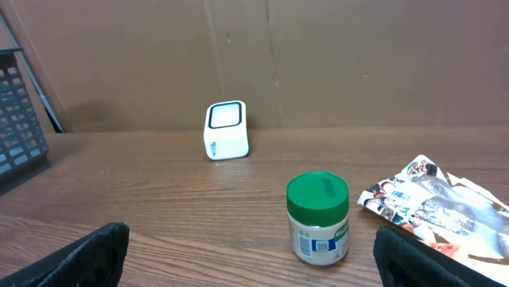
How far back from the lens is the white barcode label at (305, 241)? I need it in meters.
Around 0.272m.
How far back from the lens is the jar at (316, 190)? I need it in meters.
Around 0.276m.
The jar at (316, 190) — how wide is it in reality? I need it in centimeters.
Just about 5.9cm.
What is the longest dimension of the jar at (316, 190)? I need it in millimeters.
101mm.
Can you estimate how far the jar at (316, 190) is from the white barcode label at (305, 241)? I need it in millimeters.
It comes to 56mm.
